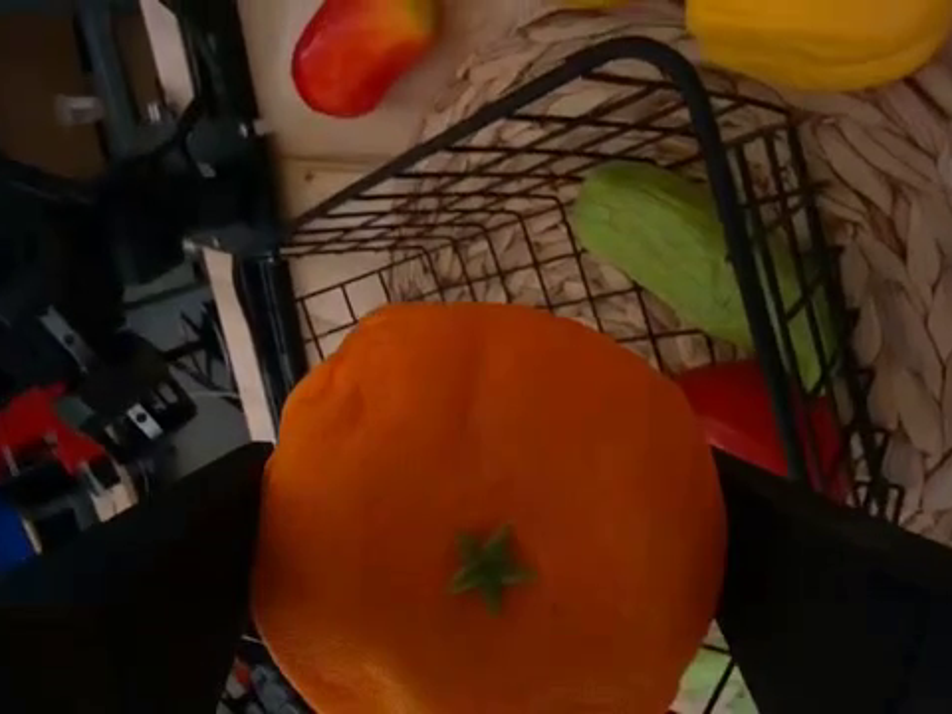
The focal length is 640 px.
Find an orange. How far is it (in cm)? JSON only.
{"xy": [490, 554], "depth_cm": 7.8}
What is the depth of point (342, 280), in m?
0.532
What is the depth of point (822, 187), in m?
0.244
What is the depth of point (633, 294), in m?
0.325
